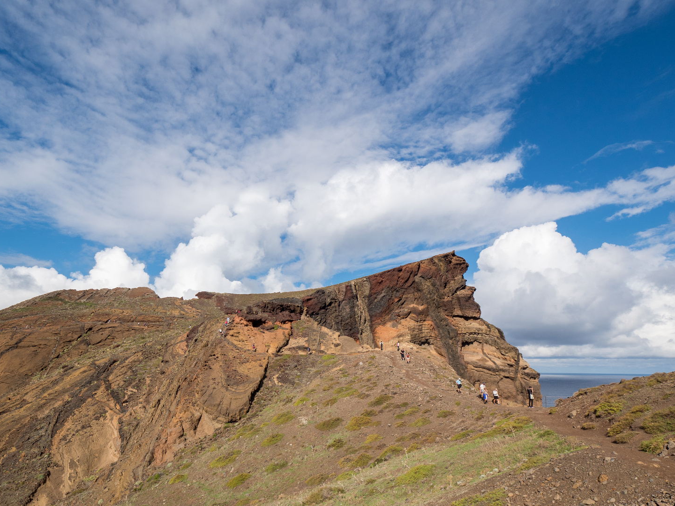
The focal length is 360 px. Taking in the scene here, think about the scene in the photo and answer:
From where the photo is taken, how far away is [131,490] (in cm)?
3384

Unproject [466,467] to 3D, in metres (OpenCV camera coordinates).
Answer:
(6.87, 11.52, 18.93)

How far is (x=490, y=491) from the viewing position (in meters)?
14.4

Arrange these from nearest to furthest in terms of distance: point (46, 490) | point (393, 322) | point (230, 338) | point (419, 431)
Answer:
point (419, 431)
point (46, 490)
point (230, 338)
point (393, 322)

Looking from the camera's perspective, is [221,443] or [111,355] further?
[111,355]

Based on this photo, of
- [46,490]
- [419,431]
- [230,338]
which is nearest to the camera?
[419,431]

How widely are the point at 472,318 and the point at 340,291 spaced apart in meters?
23.5

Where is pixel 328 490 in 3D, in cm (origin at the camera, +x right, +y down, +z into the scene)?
(-53, 1488, 2203)

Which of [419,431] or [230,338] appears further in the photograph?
[230,338]

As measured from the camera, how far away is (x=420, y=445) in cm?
2705

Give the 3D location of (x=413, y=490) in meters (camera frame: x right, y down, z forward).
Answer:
(3.92, 12.36, 18.38)

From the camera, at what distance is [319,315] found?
6411 cm

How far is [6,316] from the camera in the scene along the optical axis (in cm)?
6992

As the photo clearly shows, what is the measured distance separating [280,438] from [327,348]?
78.3 ft

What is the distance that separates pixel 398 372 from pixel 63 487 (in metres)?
39.0

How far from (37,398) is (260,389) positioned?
100ft

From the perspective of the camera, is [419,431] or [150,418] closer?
[419,431]

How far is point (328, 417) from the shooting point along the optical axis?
37157 millimetres

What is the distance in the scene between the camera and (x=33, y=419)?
145 feet

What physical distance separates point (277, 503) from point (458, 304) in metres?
45.4

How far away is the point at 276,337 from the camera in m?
56.8

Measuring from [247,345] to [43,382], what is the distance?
30.7m

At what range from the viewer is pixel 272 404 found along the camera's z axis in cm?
4443
